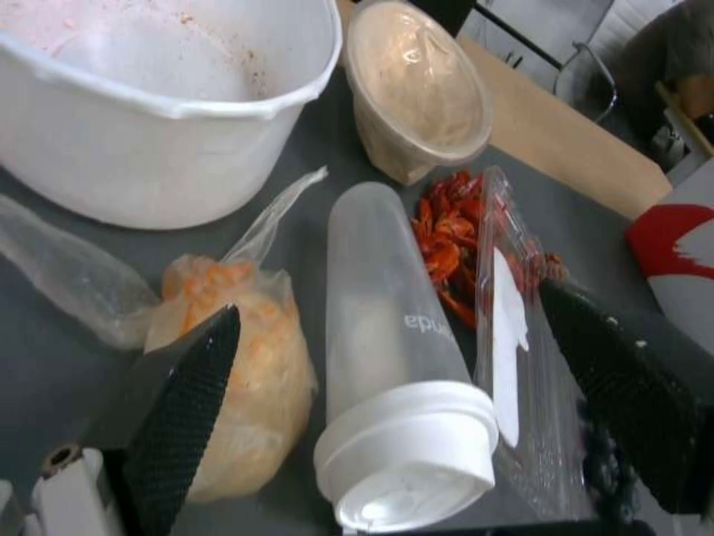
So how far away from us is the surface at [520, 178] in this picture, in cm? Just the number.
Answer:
49.5
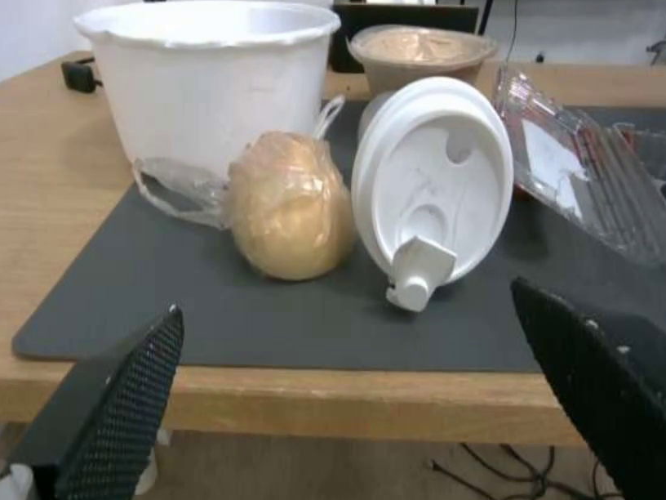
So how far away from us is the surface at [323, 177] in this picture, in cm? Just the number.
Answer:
23.3
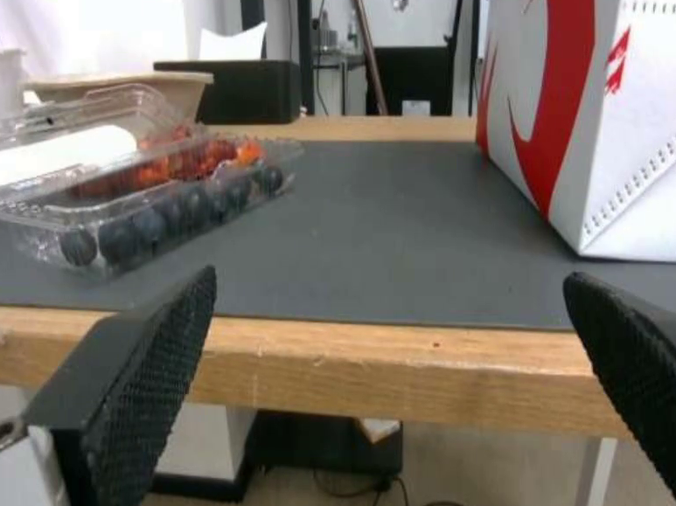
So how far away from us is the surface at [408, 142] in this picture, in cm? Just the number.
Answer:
55.1
